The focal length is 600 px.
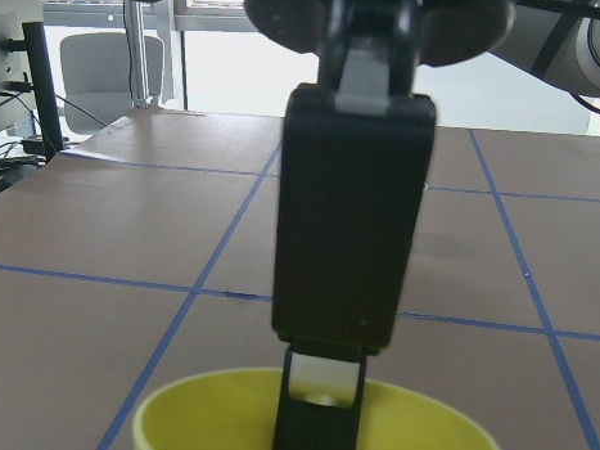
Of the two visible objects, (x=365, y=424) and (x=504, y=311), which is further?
(x=504, y=311)

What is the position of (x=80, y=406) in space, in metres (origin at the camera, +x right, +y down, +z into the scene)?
(-0.196, 0.162, 0.525)

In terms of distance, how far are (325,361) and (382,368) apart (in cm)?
44.8

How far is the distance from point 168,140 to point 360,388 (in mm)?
1106

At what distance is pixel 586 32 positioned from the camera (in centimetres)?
41.8

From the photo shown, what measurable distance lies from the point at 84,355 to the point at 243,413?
0.443 metres

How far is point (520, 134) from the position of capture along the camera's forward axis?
4.391 feet

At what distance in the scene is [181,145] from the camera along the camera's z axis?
3.881 ft

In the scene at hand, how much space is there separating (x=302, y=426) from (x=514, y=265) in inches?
27.00

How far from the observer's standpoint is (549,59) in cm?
45.1

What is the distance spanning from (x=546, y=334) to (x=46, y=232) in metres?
0.654

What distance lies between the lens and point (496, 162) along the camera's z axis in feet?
3.823

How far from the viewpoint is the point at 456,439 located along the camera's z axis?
0.592ft

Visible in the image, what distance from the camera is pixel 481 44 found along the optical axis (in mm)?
169

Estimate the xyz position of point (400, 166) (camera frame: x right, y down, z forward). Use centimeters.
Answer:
(2.0, -1.2, 12.3)

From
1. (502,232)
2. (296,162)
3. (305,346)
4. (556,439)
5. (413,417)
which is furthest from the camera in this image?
(502,232)

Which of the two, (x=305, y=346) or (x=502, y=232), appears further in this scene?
(x=502, y=232)

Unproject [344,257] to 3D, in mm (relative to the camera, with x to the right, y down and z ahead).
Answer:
(10, 7, 135)

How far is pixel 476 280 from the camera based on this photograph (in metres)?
0.756

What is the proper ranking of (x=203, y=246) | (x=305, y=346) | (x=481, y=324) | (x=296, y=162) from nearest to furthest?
(x=296, y=162) < (x=305, y=346) < (x=481, y=324) < (x=203, y=246)

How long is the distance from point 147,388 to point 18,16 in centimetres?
93.1

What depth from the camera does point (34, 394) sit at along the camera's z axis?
1.760 ft
